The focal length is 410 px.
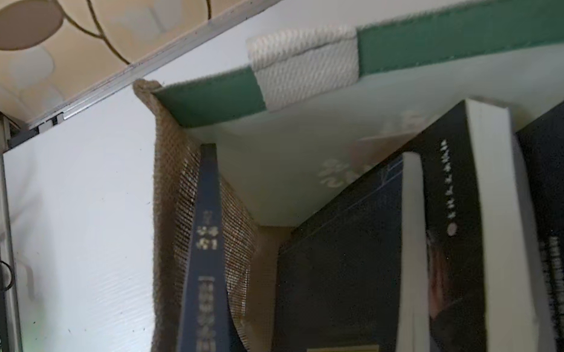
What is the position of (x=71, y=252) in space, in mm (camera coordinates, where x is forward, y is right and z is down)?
(405, -232, 77)

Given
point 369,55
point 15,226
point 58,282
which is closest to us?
point 369,55

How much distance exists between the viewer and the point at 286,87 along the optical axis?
17.4cm

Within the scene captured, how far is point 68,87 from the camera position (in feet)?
1.808

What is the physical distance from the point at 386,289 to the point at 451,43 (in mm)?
100

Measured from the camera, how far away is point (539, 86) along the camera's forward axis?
193 mm

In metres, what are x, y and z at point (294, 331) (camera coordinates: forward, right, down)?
(0.285, 0.007, 0.102)

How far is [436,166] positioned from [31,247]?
1.372 feet

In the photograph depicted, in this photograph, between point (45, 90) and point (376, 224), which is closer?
point (376, 224)

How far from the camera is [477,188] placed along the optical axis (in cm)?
18.5

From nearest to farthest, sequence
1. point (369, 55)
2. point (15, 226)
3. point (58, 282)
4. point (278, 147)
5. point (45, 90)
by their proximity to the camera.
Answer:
point (369, 55) < point (278, 147) < point (58, 282) < point (15, 226) < point (45, 90)

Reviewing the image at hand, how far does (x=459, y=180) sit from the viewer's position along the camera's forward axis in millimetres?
192

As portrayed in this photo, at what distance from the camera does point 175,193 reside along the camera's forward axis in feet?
0.515

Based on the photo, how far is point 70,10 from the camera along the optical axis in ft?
1.549

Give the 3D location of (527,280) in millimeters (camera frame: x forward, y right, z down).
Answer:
(171, 88, 37)

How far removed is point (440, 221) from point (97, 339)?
0.327 m

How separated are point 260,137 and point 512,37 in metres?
0.100

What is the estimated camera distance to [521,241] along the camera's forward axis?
0.178m

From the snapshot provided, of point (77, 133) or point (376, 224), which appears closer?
point (376, 224)

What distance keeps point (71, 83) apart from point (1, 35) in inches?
4.39

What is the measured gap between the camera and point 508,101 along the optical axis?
0.198 metres

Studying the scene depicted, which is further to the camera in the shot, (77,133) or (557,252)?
(77,133)

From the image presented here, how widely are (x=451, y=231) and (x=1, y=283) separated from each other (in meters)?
0.439
